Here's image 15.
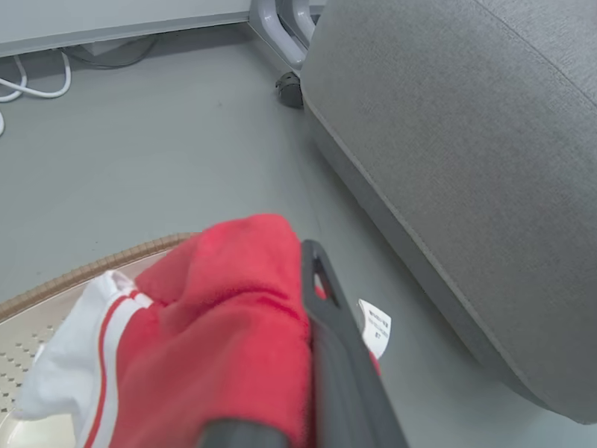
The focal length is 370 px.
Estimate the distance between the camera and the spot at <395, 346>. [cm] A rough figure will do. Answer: 48
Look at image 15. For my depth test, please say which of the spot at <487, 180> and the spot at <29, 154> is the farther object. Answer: spot at <29, 154>
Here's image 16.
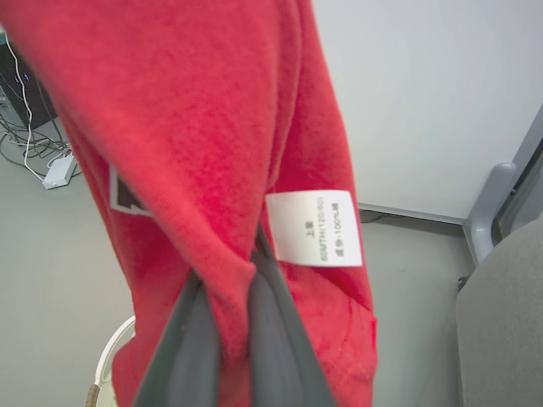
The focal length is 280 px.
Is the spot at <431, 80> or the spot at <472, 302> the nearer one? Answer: spot at <472, 302>
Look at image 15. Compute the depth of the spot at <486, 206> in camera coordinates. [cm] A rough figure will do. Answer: 33
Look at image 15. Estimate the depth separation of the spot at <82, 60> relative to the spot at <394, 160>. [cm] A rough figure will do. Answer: 19
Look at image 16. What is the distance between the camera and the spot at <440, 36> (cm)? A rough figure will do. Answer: 48
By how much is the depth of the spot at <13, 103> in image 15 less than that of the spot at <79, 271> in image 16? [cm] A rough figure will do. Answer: 15
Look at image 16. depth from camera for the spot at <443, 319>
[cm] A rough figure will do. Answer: 59
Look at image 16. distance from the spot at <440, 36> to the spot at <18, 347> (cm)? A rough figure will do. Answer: 103
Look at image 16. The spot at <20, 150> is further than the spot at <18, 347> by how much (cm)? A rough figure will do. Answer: 70
